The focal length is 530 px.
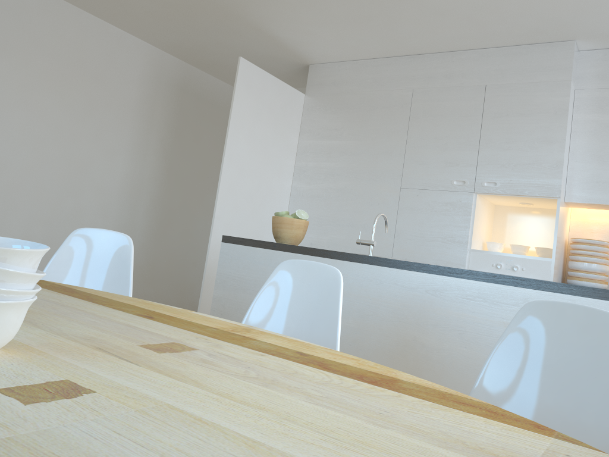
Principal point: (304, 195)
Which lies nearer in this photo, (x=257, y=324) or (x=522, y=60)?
(x=257, y=324)

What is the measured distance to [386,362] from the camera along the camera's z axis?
229 cm

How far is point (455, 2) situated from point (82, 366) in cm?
343

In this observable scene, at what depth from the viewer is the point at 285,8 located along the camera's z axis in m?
3.96

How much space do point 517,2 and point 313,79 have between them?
2085 millimetres

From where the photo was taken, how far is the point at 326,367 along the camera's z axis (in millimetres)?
971

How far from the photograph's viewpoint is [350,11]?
3863 millimetres

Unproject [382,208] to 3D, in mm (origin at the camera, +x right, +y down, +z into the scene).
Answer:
(651, 111, 4412)

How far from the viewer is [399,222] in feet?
14.1

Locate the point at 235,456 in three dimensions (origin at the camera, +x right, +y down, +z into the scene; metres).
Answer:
(-0.07, 0.25, 0.51)

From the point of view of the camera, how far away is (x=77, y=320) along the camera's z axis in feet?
3.52

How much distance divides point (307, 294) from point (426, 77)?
3.11 meters

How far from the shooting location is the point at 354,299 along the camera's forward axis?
95.5 inches

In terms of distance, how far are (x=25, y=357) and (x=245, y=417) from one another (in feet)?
1.14

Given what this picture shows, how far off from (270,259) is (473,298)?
3.42 feet

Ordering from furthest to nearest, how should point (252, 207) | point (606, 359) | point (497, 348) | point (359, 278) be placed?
point (252, 207)
point (359, 278)
point (497, 348)
point (606, 359)

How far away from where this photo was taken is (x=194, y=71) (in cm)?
568

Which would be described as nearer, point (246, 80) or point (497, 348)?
point (497, 348)

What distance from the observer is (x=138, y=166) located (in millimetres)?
5140

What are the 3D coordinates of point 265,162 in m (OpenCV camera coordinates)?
(-0.34, -0.28, 4.61)

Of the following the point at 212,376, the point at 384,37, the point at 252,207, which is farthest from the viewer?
the point at 252,207

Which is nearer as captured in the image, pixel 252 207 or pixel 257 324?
pixel 257 324

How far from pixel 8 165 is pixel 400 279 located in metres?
3.34
